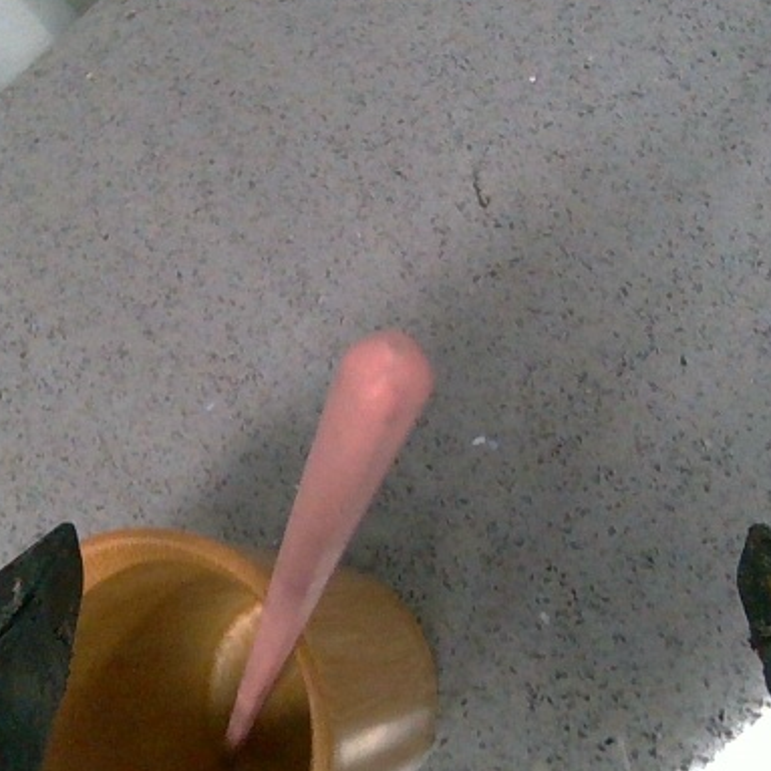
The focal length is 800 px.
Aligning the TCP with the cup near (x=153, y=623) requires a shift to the left.
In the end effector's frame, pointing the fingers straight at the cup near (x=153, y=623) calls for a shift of 5.4 centimetres left and 9.5 centimetres down.
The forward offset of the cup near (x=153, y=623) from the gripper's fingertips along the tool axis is 7.3 centimetres.
